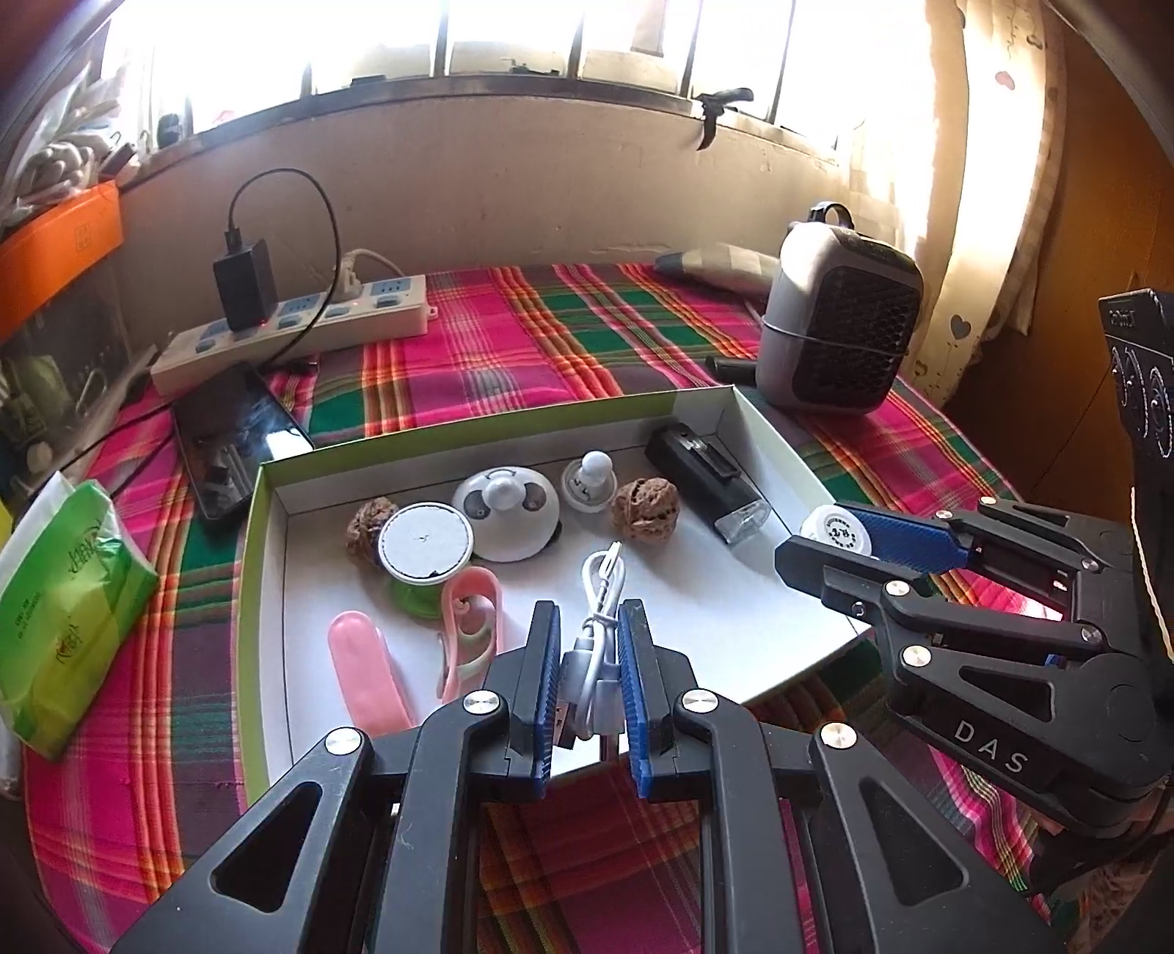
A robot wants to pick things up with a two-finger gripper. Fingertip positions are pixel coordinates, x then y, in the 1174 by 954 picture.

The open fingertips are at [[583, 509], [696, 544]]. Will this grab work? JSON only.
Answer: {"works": false, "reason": "blocked"}

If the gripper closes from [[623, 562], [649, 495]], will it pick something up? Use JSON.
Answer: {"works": true}

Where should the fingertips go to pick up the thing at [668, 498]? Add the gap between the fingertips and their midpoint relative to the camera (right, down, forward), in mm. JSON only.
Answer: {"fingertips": [[613, 590], [644, 473]], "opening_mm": 70, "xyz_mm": [20, 11, 198]}

